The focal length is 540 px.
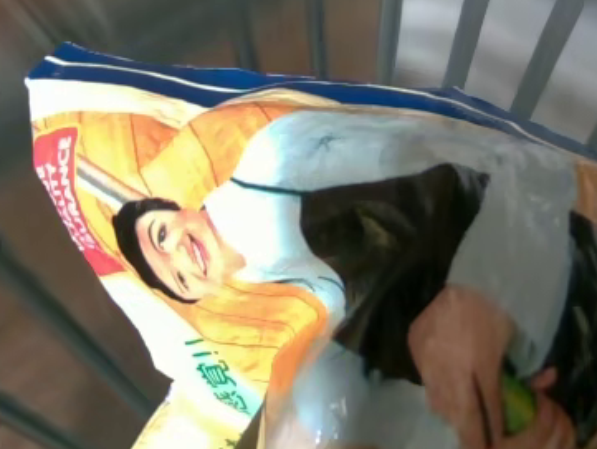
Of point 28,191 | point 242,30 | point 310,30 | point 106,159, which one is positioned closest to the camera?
point 106,159

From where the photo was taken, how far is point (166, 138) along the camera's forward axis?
0.10 m

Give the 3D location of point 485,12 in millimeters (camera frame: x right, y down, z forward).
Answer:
(74, -83, 209)

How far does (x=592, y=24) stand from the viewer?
185 millimetres

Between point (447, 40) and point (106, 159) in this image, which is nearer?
point (106, 159)

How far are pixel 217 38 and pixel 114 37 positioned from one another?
37 mm

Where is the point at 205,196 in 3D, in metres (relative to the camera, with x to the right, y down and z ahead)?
(-0.016, -0.005, 0.092)

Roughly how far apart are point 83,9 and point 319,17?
93mm

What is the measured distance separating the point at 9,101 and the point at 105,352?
0.406 feet

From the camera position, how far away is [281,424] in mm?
69

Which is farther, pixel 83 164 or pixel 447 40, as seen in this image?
pixel 447 40

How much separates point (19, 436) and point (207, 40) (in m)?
0.18

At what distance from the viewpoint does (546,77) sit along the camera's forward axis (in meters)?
0.21

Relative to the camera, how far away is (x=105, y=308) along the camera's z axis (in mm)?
222

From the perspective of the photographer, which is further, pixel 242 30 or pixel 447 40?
pixel 447 40

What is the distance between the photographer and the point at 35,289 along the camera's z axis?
19.2cm

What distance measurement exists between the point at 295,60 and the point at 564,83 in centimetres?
10.6

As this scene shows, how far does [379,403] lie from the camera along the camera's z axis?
6.8 centimetres

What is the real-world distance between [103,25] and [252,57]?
2.25 inches

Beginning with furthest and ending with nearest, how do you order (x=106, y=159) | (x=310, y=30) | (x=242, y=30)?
(x=310, y=30)
(x=242, y=30)
(x=106, y=159)

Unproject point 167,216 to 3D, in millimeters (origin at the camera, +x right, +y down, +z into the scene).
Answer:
(-23, -1, 96)

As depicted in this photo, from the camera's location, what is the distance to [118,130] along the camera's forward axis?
100 mm

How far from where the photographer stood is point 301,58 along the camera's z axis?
219 mm
